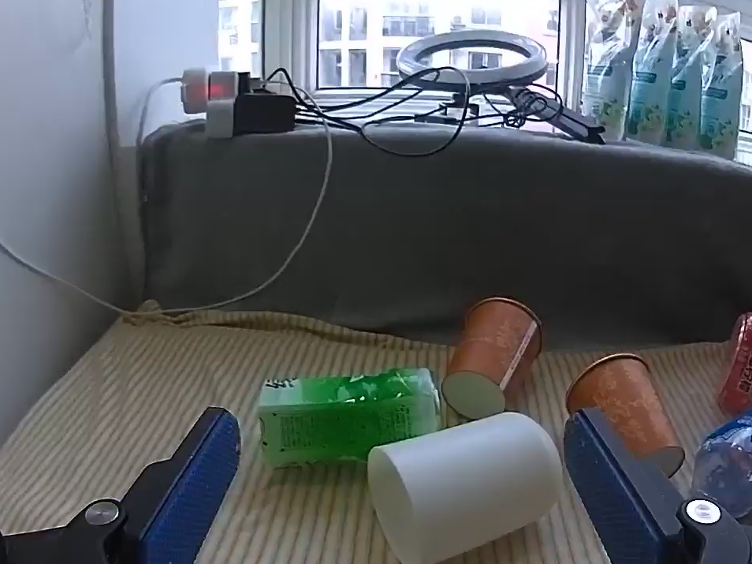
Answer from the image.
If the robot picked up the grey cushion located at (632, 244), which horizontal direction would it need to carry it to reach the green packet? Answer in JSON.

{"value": "left"}

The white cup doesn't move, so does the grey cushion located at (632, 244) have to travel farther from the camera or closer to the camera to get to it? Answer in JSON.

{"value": "closer"}

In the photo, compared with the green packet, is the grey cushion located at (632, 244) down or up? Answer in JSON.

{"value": "up"}

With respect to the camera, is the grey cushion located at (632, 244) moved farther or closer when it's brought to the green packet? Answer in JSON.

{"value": "closer"}

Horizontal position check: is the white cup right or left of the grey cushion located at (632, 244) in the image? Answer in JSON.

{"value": "left"}

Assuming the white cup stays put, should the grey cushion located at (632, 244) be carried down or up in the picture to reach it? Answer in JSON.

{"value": "down"}

